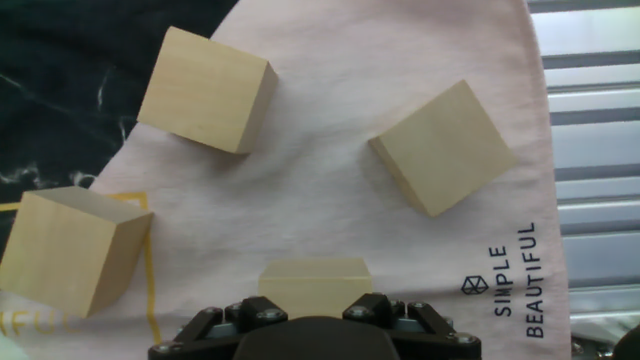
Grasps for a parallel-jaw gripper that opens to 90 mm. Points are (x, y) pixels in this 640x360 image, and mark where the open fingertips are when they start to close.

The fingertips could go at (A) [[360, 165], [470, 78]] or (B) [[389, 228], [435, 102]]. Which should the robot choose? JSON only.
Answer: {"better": "A", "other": "finger_hits_object"}

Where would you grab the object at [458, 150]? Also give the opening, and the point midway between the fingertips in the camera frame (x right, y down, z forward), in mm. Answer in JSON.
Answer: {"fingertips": [[390, 107], [448, 214]], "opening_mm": 79, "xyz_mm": [63, -10, 292]}

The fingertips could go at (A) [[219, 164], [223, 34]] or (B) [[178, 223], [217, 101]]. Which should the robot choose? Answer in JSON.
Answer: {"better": "A", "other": "finger_hits_object"}

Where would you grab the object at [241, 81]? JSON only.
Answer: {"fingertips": [[194, 158], [232, 34]]}

